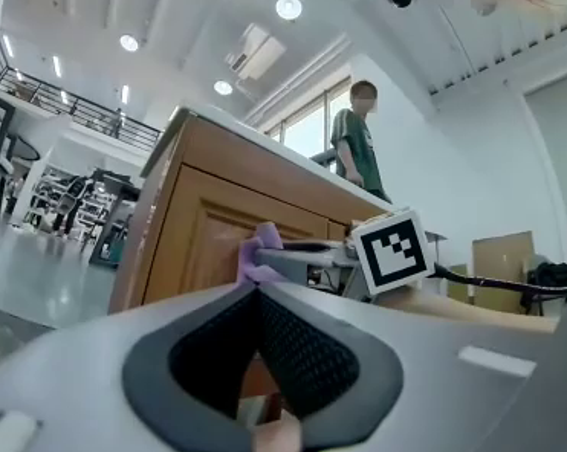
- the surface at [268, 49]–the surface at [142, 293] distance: 6.1 m
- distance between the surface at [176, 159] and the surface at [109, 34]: 9.0 m
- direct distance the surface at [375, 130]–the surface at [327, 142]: 1.4 m
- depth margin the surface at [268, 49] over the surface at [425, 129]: 1.7 m
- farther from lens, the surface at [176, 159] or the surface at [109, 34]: The surface at [109, 34]
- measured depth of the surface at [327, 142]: 4.8 m
